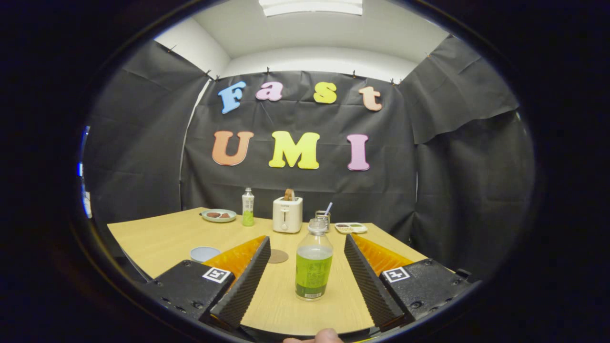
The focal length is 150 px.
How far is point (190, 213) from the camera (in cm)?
65.8
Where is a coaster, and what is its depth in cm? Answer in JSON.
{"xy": [278, 256], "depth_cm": 40.6}
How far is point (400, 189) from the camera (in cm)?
87.1
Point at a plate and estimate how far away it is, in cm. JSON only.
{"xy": [218, 217], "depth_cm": 66.7}
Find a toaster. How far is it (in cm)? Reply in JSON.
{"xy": [287, 214], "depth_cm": 64.4}
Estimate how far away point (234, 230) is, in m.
0.575
